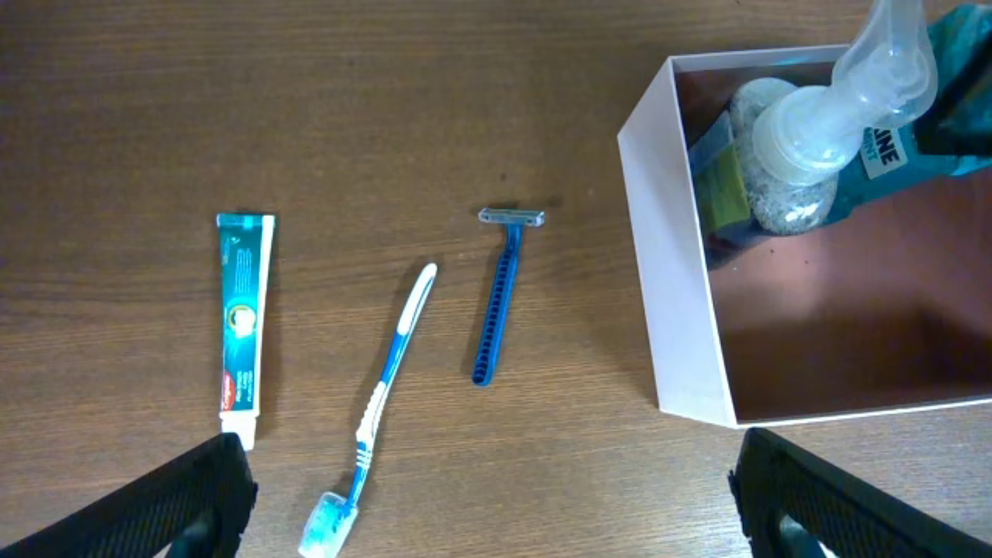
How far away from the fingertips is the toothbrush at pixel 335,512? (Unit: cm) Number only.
23.8
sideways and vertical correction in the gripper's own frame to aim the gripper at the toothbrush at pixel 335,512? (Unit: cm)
9.3 left, then 17.6 down
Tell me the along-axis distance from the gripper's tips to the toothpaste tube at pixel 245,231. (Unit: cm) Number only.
22.7
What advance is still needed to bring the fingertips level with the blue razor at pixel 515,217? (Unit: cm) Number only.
24.2
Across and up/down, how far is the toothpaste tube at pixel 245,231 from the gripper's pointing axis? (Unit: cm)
15.9 left, then 4.0 down
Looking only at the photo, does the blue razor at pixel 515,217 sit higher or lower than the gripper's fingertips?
higher
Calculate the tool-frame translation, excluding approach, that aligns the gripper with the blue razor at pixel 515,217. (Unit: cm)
1.2 right, then 3.6 down
